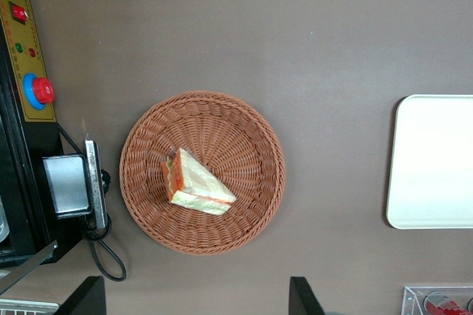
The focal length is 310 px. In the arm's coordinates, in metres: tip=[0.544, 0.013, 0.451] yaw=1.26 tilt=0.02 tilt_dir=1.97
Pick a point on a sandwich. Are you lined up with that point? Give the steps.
Sandwich: at (198, 185)
Spot straight below the gripper: (211, 177)
Gap right in the image ~ -0.019 m
Gap up in the image ~ -0.007 m
Image right, in the arm's axes = (cos(yaw), sin(yaw)) = (cos(1.26), sin(1.26)) = (0.306, 0.952)
Image up, in the arm's axes = (-sin(yaw), cos(yaw)) = (-0.952, 0.306)
Move = gap right * image right + gap up * image up = -0.019 * (0.306, 0.952) + (-0.007) * (-0.952, 0.306) = (0.001, -0.020) m
Goal = tip + move = (0.544, 0.013) + (0.001, -0.020) = (0.545, -0.007) m
Length of the move = sqrt(0.001**2 + (-0.020)**2) = 0.02002 m
Lined up (within 0.02 m)? 0.02002 >= 0.02, so no
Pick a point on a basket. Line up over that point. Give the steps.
Basket: at (253, 137)
Spot straight below the gripper: (211, 177)
Gap right in the image ~ 0.079 m
Gap up in the image ~ 0.067 m
Image right, in the arm's axes = (cos(yaw), sin(yaw)) = (cos(1.26), sin(1.26)) = (0.306, 0.952)
Image up, in the arm's axes = (-sin(yaw), cos(yaw)) = (-0.952, 0.306)
Move = gap right * image right + gap up * image up = 0.079 * (0.306, 0.952) + 0.067 * (-0.952, 0.306) = (-0.040, 0.096) m
Goal = tip + move = (0.544, 0.013) + (-0.040, 0.096) = (0.504, 0.109) m
Length of the move = sqrt((-0.040)**2 + 0.096**2) = 0.104 m
Lined up before the move (within 0.02 m)? 0.104 >= 0.02, so no
